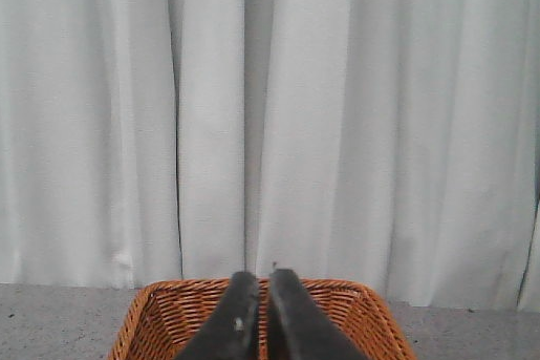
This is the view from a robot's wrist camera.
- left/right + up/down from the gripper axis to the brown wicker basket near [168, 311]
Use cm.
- You'd move 9.1 cm to the left and 23.3 cm down.
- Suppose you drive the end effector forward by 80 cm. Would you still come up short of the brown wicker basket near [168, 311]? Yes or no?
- No
